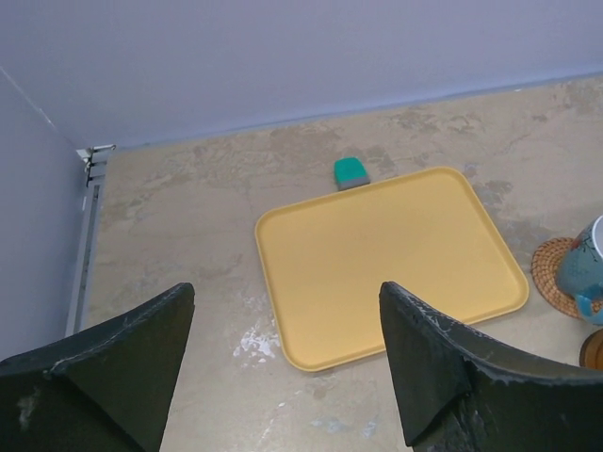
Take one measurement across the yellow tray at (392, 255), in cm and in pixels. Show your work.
Actual size ≈ 31.0 cm
Opposite edges: (269, 297), (500, 235)
Size in the image = √((500 - 269)² + (297 - 235)²) = 239 px
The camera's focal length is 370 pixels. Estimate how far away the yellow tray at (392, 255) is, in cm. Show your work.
Distance from the camera = focal length · actual size / size in the image = 370 · 31.0 / 239 = 48.0 cm
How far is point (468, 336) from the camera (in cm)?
8.9
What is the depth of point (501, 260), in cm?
46.6
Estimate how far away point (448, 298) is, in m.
0.447
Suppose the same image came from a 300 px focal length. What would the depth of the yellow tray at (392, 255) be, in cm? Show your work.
Distance from the camera = focal length · actual size / size in the image = 300 · 31.0 / 239 = 38.9 cm
